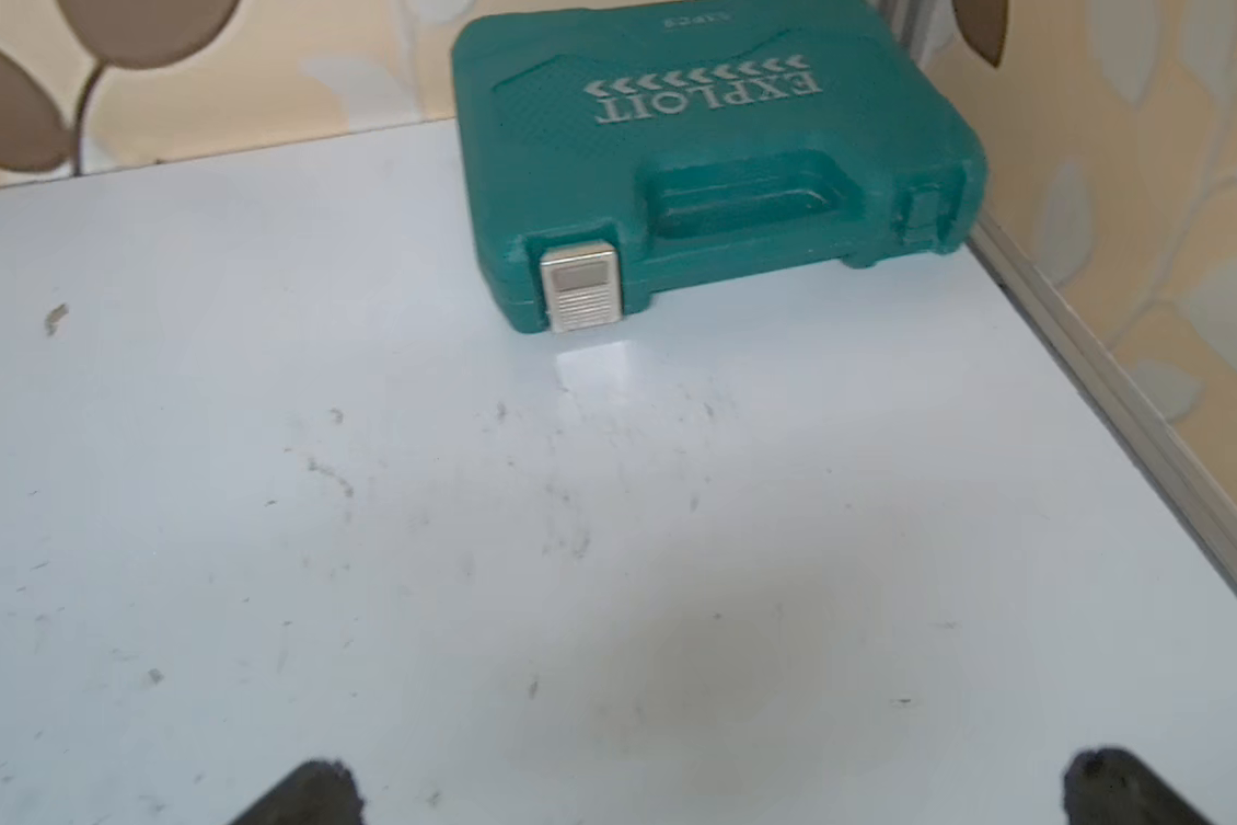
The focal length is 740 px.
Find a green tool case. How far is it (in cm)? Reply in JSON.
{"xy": [693, 142], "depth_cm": 36.1}
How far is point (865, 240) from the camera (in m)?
0.357
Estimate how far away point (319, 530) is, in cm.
28.9
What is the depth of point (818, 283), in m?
0.382
